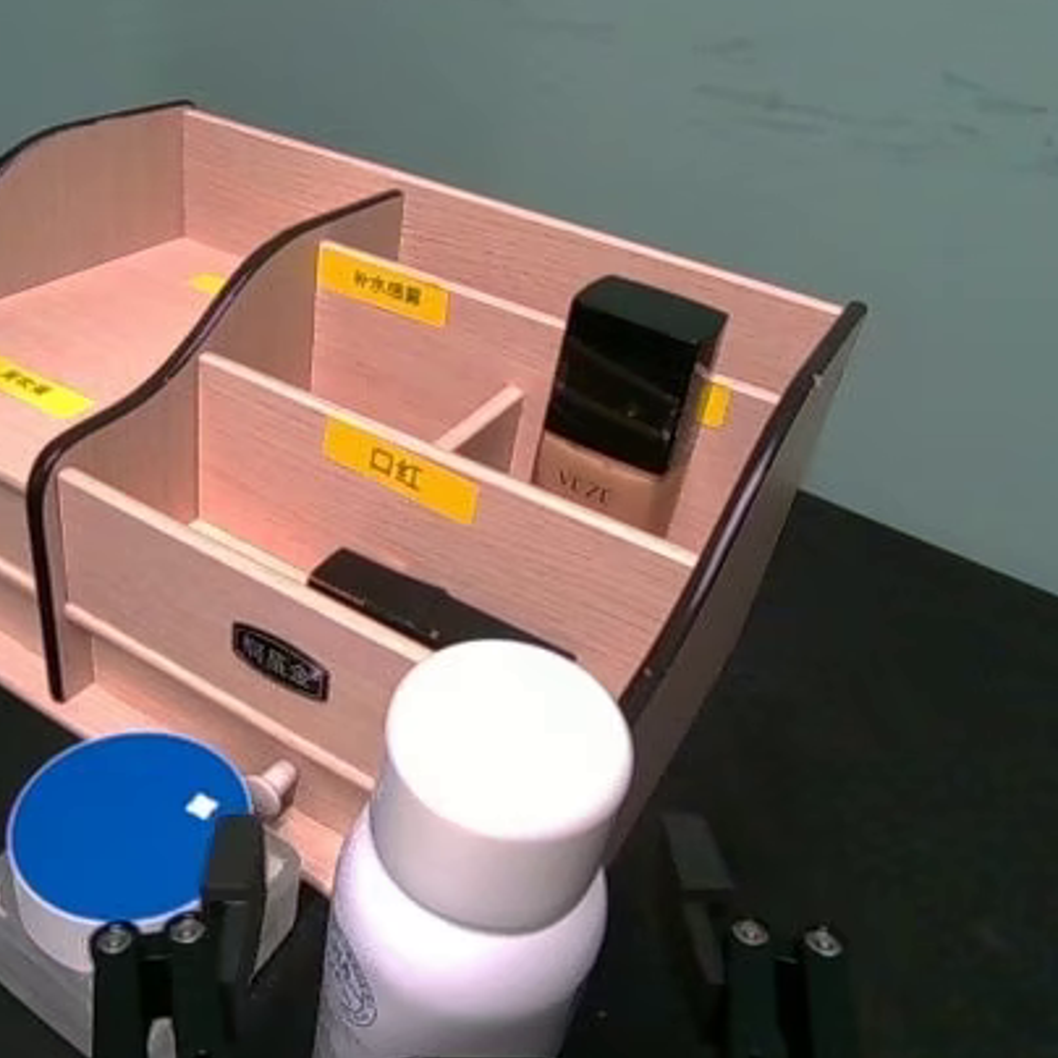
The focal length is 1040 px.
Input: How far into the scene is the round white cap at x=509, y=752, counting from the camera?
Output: Relative to the camera, the round white cap at x=509, y=752 sits at a depth of 13.4 centimetres.
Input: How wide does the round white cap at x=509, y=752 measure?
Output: Edge to edge, the round white cap at x=509, y=752 spans 3.0 centimetres.
